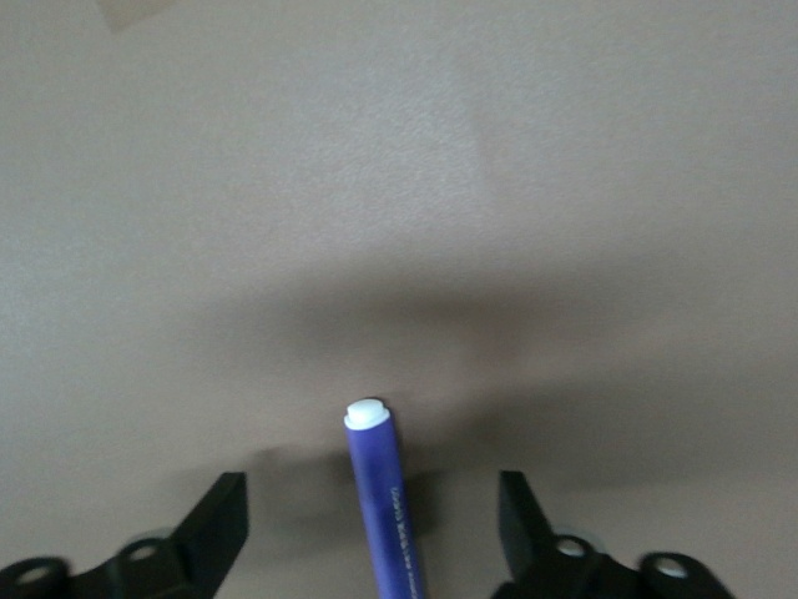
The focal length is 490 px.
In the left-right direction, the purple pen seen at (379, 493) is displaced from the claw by 0.3 cm to the right.
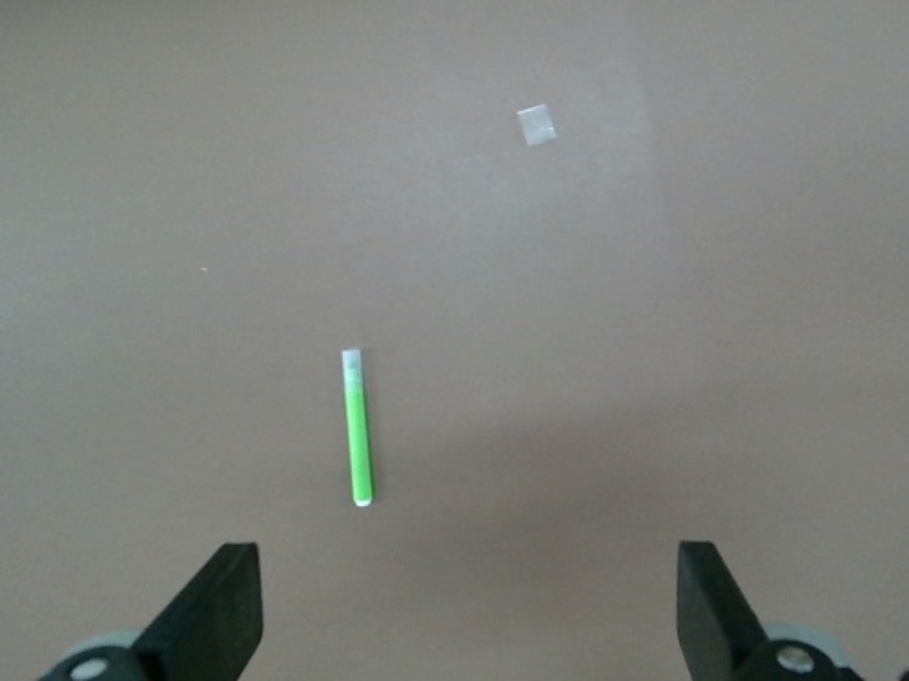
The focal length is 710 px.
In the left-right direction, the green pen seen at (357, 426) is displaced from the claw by 12.2 cm to the left.
